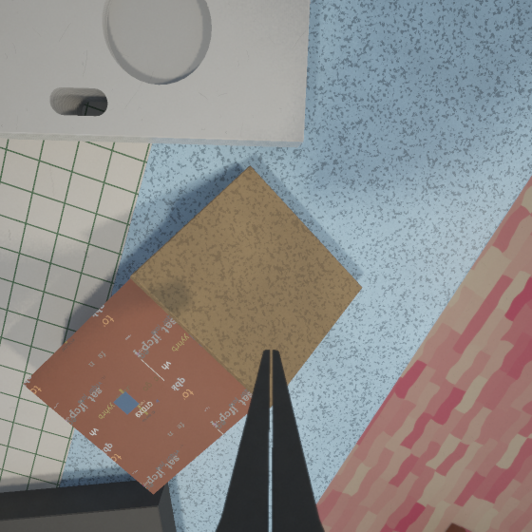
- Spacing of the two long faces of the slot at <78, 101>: 0.011 m
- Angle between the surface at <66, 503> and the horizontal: 90°
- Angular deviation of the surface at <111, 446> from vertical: 90°
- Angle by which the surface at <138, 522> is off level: 0°
